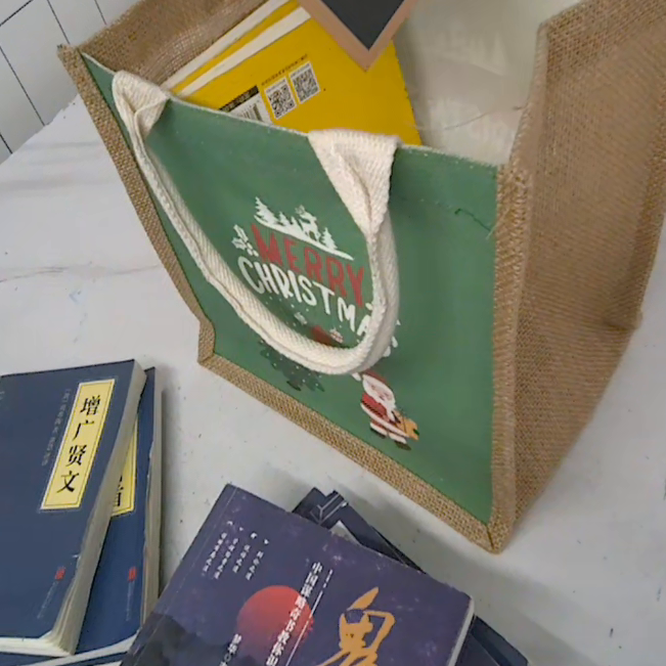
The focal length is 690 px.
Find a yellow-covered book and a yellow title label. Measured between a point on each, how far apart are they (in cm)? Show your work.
Yellow-covered book: at (280, 76), depth ≈ 39.1 cm
Yellow title label: at (96, 391), depth ≈ 49.1 cm
Difference across the image ≈ 22.0 cm
Depth difference = 49.1 - 39.1 = 10.0 cm
Distance = sqrt(difference across the image^2 + depth difference^2) = sqrt(22.0^2 + 10.0^2) = 24.2 cm
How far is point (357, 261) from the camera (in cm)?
30.1
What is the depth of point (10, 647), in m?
0.394
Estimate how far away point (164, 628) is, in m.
0.345
